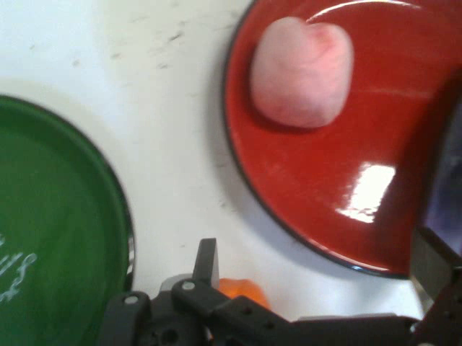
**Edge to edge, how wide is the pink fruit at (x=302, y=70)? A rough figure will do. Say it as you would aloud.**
Sixty-six millimetres.

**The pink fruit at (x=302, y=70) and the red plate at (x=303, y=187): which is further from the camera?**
The red plate.

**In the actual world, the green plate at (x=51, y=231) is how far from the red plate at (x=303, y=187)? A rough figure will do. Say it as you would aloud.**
One hundred seventy-six millimetres.

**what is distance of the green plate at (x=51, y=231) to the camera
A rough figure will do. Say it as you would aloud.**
Two hundred ninety-eight millimetres.

